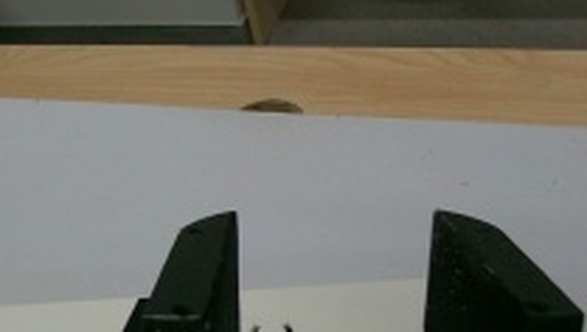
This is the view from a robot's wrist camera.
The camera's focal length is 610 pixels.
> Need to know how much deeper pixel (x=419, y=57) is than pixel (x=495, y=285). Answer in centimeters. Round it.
Approximately 32 centimetres.
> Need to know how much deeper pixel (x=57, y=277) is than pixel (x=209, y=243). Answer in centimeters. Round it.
Approximately 18 centimetres.
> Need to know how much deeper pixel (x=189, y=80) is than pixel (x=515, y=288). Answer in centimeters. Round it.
Approximately 35 centimetres.
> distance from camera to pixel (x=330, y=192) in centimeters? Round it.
Looks like 29 centimetres.
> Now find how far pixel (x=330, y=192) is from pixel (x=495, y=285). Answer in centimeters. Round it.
I get 21 centimetres.
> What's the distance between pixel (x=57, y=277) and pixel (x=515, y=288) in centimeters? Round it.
Close to 25 centimetres.
